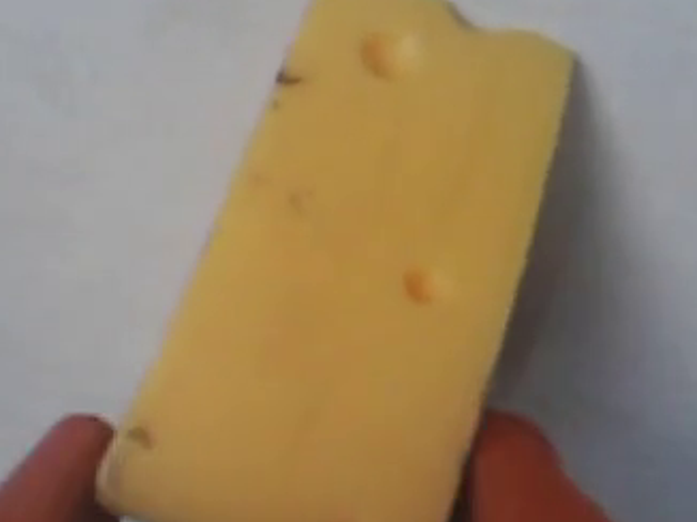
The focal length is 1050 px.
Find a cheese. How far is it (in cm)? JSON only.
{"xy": [296, 431], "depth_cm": 10.3}
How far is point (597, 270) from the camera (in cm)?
13.6
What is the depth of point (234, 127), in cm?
14.2
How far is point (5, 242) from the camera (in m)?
0.155
